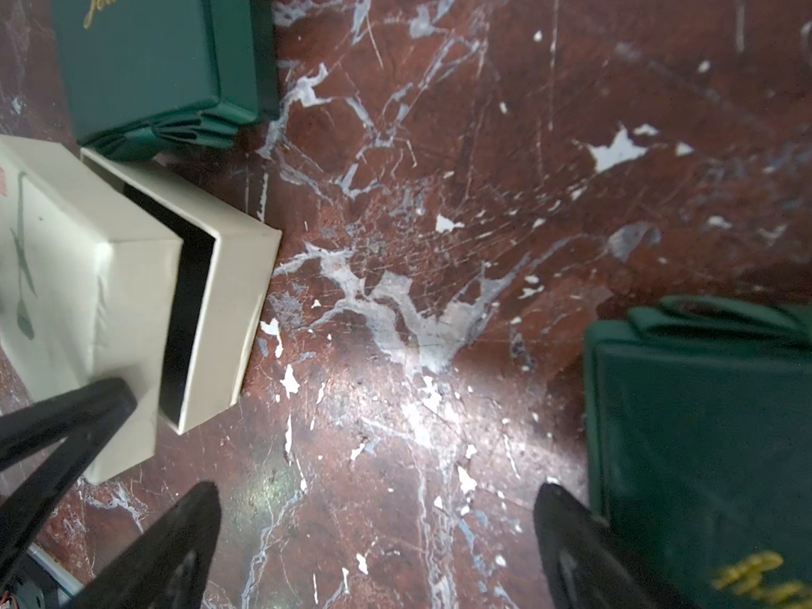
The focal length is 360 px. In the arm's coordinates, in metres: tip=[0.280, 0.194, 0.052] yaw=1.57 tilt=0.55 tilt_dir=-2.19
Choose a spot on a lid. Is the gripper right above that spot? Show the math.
Lid: pixel (82, 284)
Spot straight below the gripper: (428, 421)
Error right in the picture ≈ -0.080 m
Error up in the picture ≈ 0.051 m
Picture right, in the arm's axes = (cos(yaw), sin(yaw)) = (cos(1.57), sin(1.57)) = (0.001, 1.000)
Picture up, in the arm's axes = (-sin(yaw), cos(yaw)) = (-1.000, 0.001)
Move = error right × picture right + error up × picture up = -0.080 × (0.001, 1.000) + 0.051 × (-1.000, 0.001) = (-0.051, -0.080) m
Goal = tip + move = (0.280, 0.194) + (-0.051, -0.080) = (0.229, 0.114) m
Length of the move = √((-0.051)² + (-0.080)²) = 0.095 m
Lined up (within 0.02 m)? 0.095 ≥ 0.02, so no
